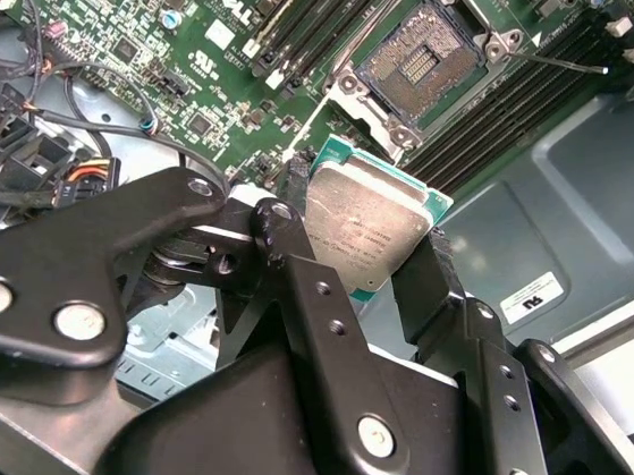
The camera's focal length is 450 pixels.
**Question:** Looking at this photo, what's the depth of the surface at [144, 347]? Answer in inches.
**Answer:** 11.5 inches

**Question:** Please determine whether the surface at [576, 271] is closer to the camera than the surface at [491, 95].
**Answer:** yes

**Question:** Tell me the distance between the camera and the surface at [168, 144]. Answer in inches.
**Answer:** 11.5 inches

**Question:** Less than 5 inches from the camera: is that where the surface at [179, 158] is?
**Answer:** no

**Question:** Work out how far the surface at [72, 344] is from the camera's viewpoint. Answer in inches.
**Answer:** 2.4 inches

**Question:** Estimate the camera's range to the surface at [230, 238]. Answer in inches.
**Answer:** 4.4 inches

